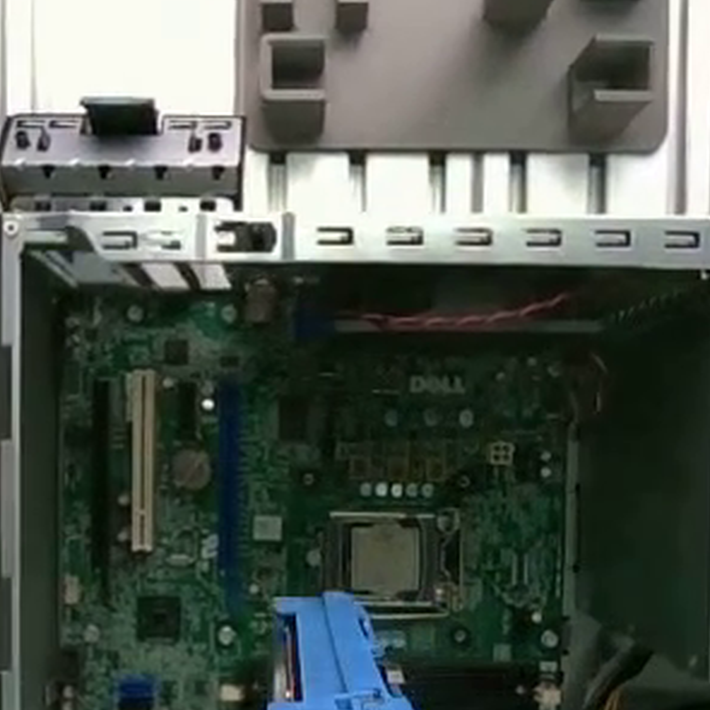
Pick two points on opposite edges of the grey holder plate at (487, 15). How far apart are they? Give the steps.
Real size ~ 20.9 cm
Edge pixels: (241, 18), (667, 18)
Size in the image = 667 - 241 = 426 px
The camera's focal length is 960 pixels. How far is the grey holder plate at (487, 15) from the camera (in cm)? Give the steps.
Depth = focal length * real size / size in the image = 960 * 20.9 / 426 = 47.1 cm
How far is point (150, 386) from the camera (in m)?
0.446
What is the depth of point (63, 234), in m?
0.312
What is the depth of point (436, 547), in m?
0.458
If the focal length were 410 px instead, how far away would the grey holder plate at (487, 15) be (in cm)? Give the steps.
Depth = focal length * real size / size in the image = 410 * 20.9 / 426 = 20.1 cm
